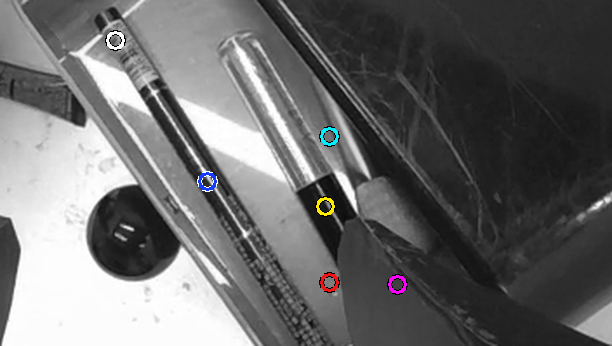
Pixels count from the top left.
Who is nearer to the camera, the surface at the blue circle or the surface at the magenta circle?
surface at the magenta circle
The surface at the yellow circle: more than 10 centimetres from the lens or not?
Yes.
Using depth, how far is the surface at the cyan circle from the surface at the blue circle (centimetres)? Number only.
4.3
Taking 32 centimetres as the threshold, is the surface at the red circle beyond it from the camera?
No.
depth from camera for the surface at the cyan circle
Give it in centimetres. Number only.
25.6
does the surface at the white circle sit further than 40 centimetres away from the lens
No.
